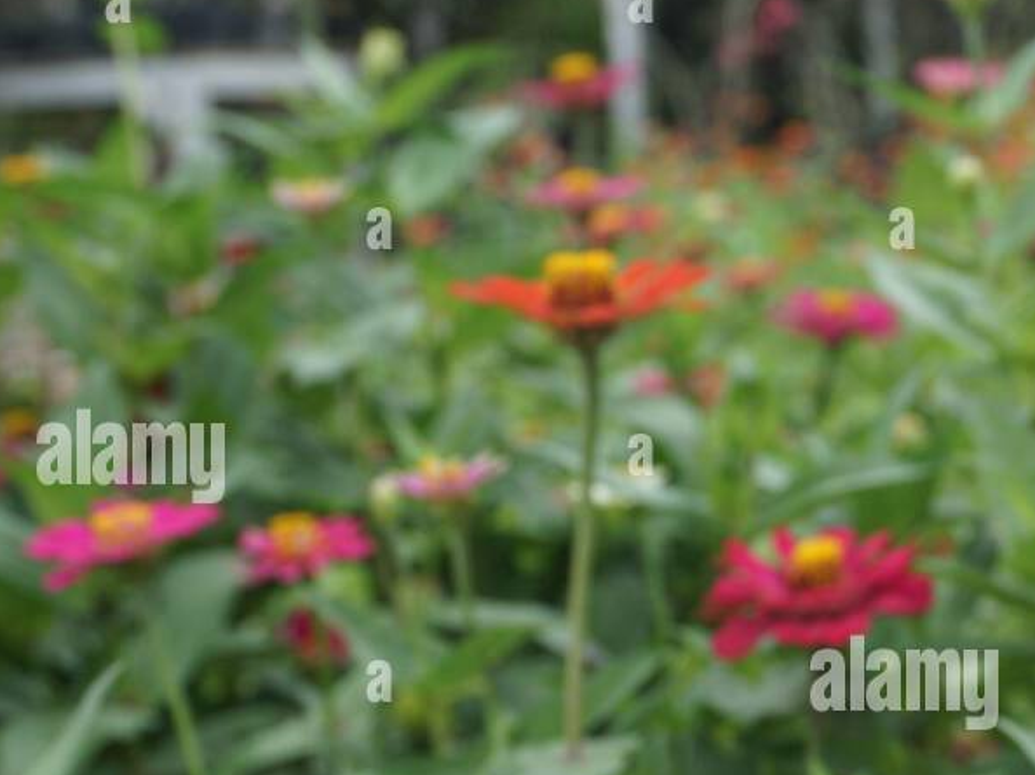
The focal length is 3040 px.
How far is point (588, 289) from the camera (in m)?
0.638
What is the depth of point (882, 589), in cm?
64.6
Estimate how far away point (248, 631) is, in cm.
81.4
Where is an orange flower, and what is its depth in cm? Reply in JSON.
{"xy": [586, 291], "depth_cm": 63.8}
